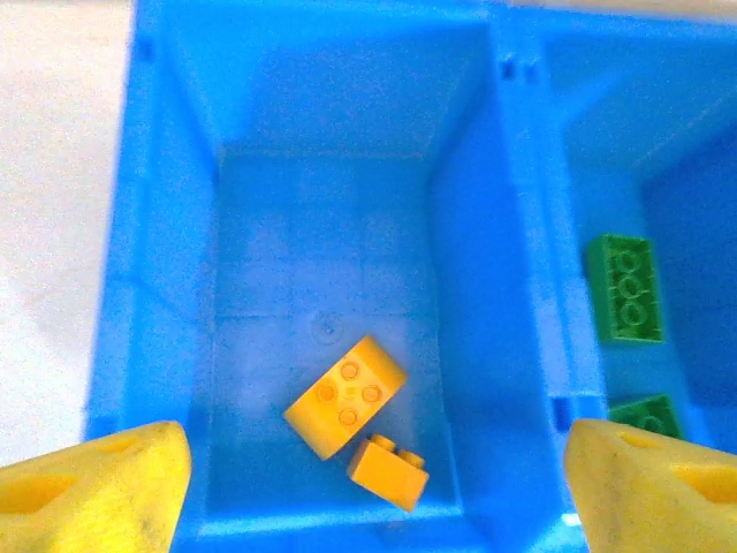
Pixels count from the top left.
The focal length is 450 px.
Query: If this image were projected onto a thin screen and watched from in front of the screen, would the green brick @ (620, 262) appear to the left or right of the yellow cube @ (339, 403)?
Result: right
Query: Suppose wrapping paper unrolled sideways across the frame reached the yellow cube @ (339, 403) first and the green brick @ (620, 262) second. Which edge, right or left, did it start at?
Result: left
